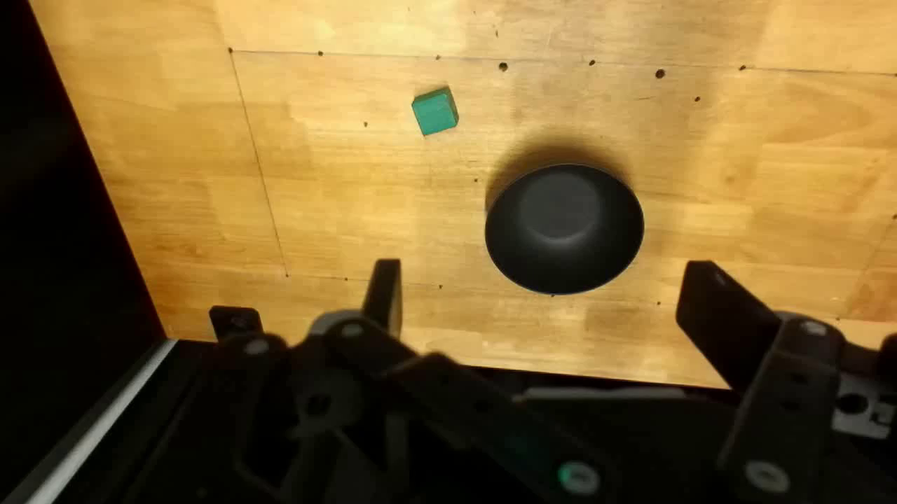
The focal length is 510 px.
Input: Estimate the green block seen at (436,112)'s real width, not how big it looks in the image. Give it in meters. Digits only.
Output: 0.037
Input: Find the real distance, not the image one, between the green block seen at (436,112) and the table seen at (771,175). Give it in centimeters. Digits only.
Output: 30.8
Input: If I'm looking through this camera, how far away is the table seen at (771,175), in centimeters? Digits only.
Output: 46.7
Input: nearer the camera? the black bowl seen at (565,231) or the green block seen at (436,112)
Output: green block
